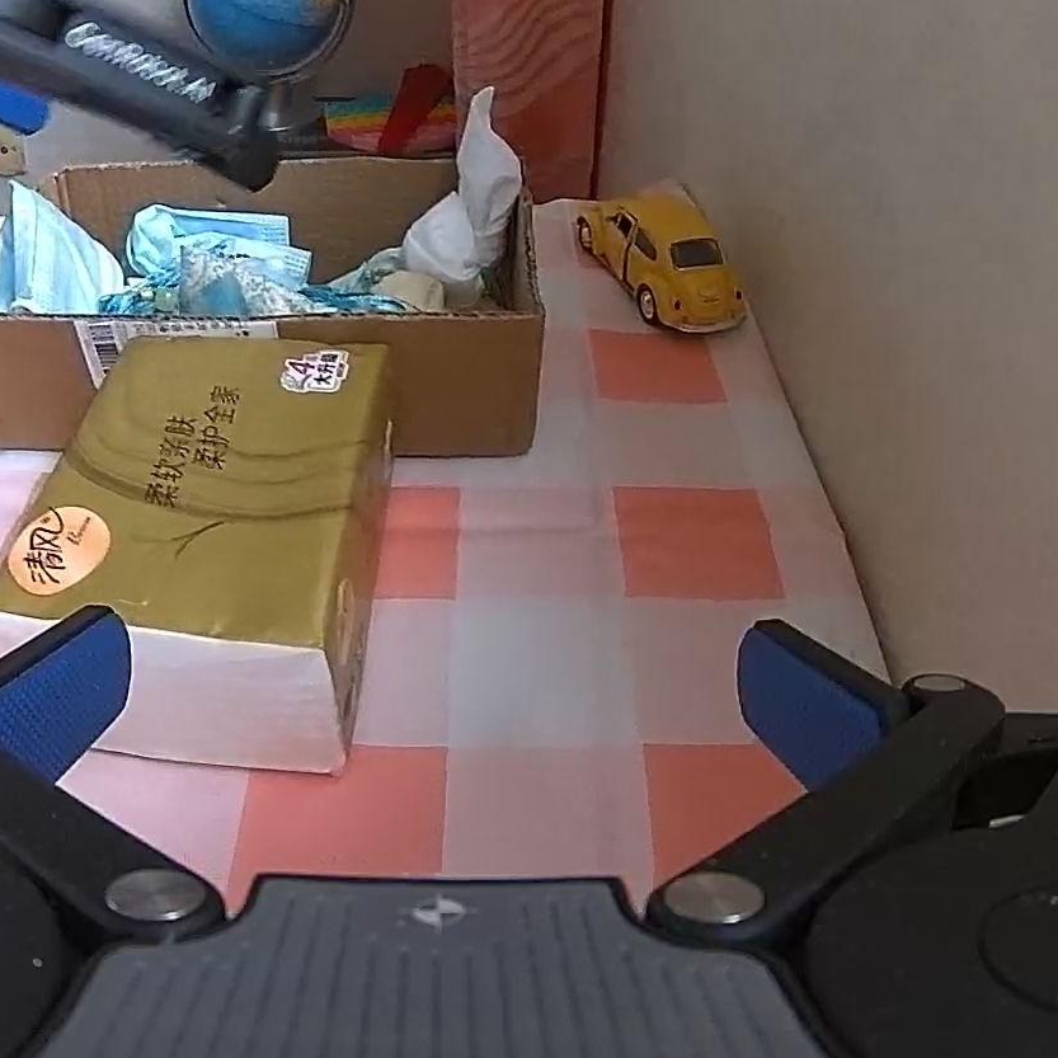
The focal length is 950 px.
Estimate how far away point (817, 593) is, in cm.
29.9
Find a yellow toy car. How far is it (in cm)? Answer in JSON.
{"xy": [657, 239], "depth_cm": 43.6}
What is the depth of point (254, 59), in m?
1.10
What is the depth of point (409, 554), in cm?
32.0
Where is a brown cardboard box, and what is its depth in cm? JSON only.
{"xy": [466, 371], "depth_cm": 33.5}
